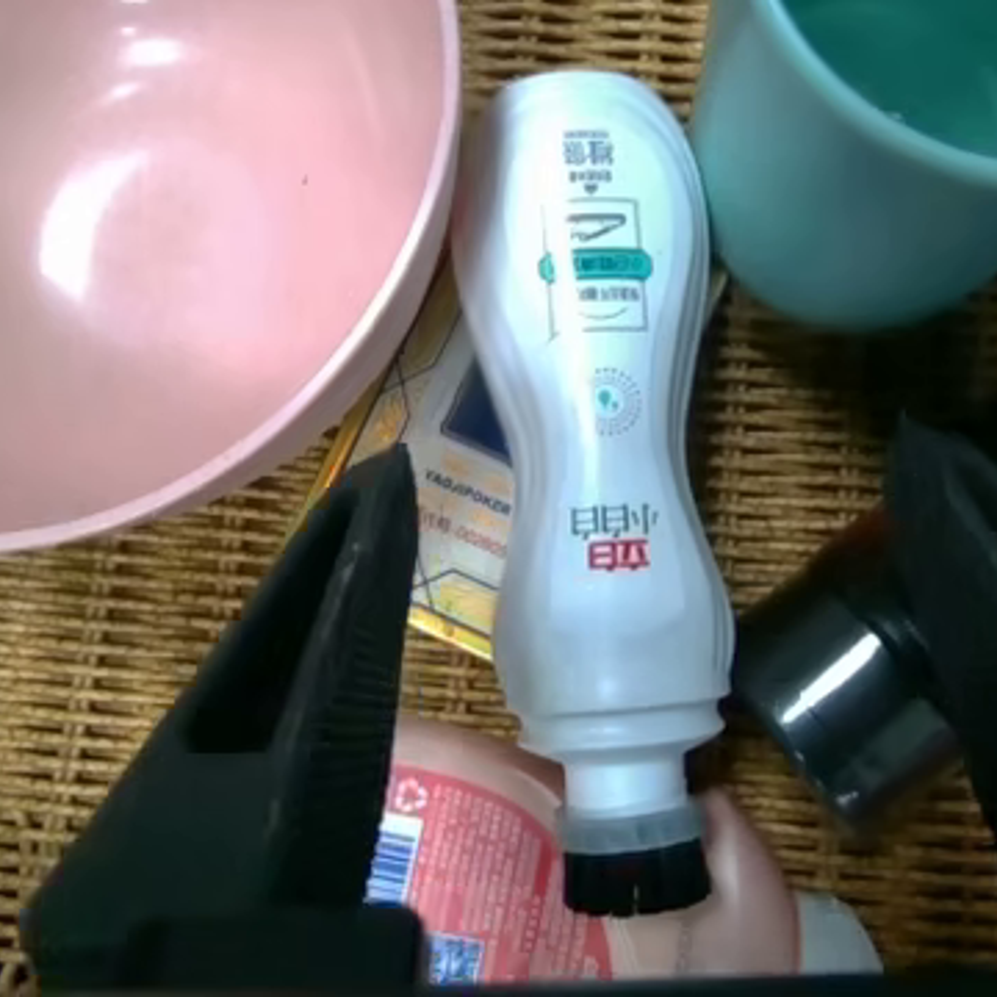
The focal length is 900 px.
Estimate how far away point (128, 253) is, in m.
0.185
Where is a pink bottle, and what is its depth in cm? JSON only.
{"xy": [516, 873], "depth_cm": 16.8}
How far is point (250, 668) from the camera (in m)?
0.084
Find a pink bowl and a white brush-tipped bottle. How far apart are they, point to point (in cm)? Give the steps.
Pink bowl: pixel (42, 250), depth: about 18.3 cm
White brush-tipped bottle: pixel (591, 416), depth: about 15.2 cm
Gap in the image plane: about 11.9 cm
Depth gap = 18.3 - 15.2 = 3.1 cm
Straight-line distance = sqrt(gap in the image plane^2 + depth gap^2) = sqrt(11.9^2 + 3.1^2) = 12.3 cm
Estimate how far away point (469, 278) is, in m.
0.162
